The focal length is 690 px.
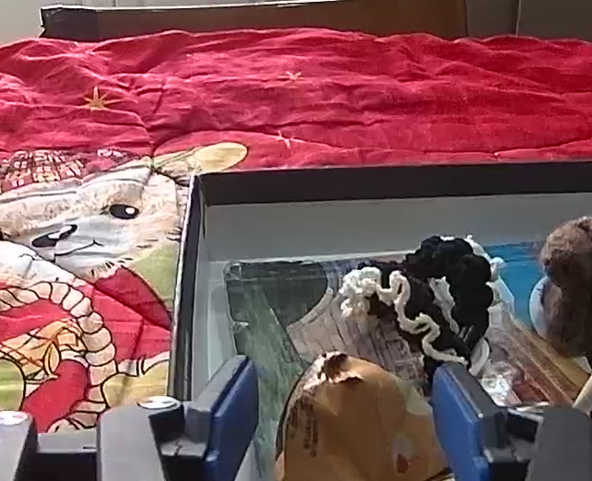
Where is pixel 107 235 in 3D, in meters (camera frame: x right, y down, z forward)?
(-0.084, -0.002, 0.298)

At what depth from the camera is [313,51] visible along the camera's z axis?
0.51 meters

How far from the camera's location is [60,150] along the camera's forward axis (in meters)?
0.37

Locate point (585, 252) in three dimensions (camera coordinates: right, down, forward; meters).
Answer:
(0.092, 0.005, 0.205)

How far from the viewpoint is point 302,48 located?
51.1cm

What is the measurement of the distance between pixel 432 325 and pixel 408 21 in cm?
58.6

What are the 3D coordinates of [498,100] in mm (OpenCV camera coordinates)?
(134, -93, 437)

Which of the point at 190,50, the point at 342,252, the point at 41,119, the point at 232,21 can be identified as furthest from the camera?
the point at 232,21

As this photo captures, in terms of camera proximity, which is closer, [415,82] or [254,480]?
[254,480]

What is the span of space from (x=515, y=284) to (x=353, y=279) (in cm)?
9.1

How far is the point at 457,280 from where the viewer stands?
0.22 m

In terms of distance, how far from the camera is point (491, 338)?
231 mm

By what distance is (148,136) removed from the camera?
392 mm

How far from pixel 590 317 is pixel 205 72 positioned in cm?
34.5

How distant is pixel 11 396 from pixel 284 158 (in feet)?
0.67

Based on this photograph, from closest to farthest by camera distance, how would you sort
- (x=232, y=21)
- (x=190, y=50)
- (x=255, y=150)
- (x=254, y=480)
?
(x=254, y=480), (x=255, y=150), (x=190, y=50), (x=232, y=21)

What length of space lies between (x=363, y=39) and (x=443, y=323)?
367mm

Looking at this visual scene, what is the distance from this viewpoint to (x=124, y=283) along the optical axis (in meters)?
0.27

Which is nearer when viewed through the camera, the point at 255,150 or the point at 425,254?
the point at 425,254

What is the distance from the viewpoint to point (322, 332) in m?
0.23

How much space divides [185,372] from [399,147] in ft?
0.76

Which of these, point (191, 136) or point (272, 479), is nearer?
point (272, 479)

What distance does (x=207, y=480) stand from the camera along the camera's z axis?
103 millimetres
